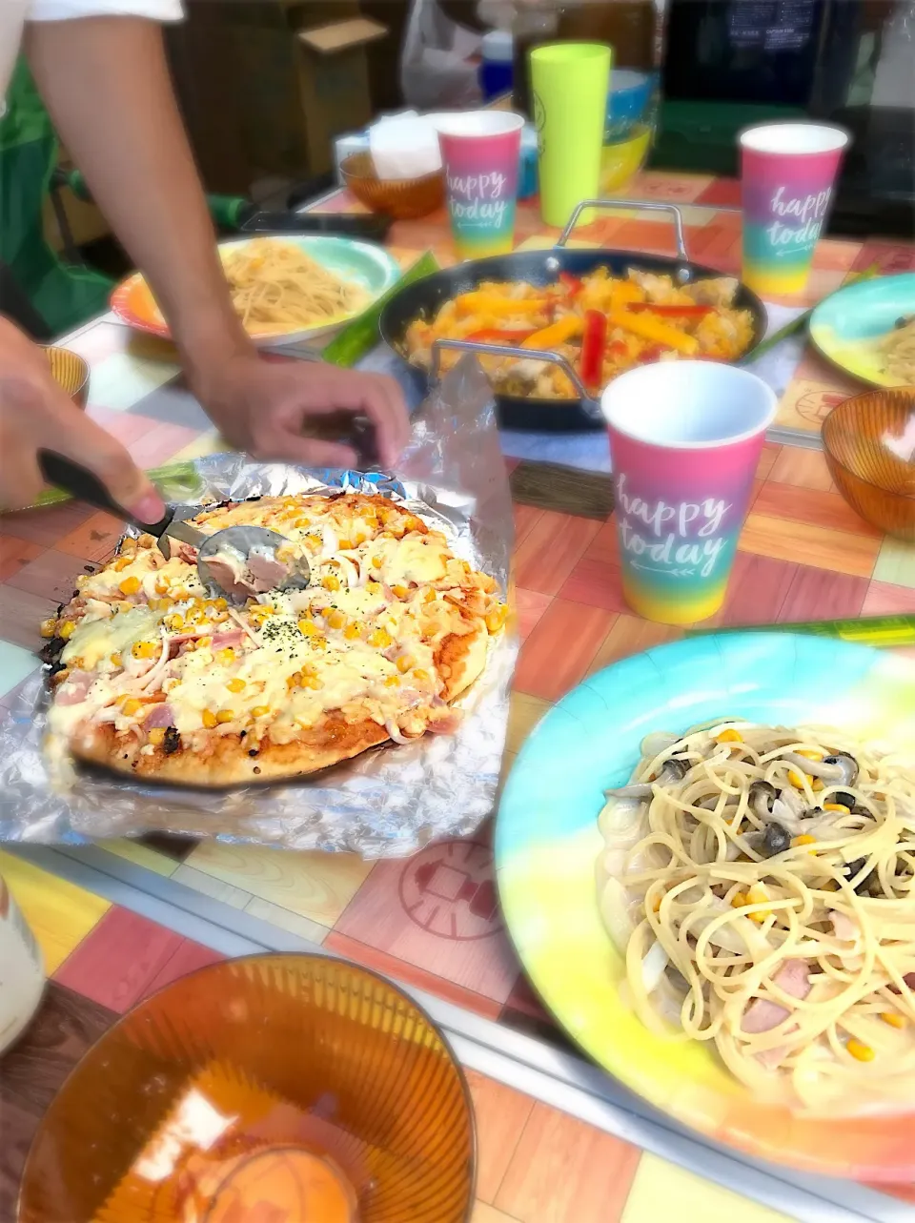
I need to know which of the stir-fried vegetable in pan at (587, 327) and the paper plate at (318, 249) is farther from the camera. the paper plate
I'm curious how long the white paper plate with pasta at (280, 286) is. 0.216 meters
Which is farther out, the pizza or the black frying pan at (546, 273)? the black frying pan
